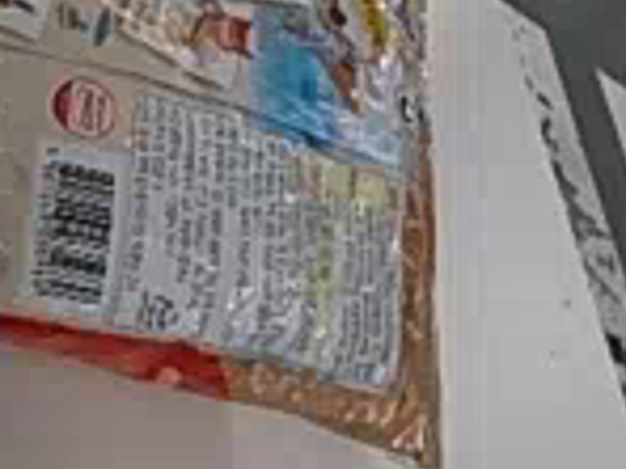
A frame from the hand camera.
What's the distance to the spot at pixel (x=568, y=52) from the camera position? 129.3 inches
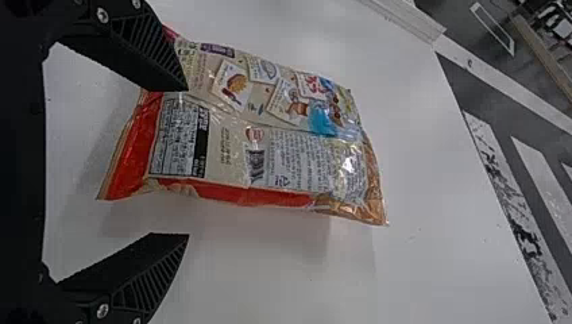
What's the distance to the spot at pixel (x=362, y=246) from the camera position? 11.1 inches
